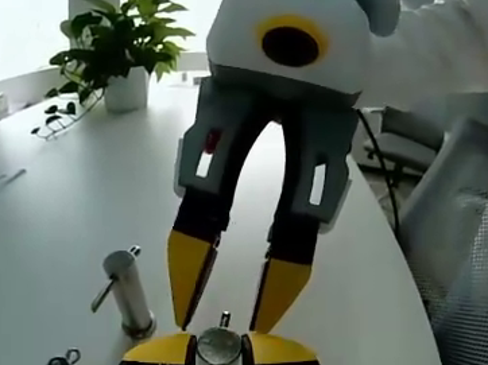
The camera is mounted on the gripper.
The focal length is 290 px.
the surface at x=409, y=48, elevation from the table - 19.9 centimeters
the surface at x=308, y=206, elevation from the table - 10.8 centimeters
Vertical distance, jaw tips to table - 6.4 centimeters
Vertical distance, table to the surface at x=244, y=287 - 0.0 centimeters
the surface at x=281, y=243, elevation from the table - 9.4 centimeters
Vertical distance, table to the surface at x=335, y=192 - 11.4 centimeters
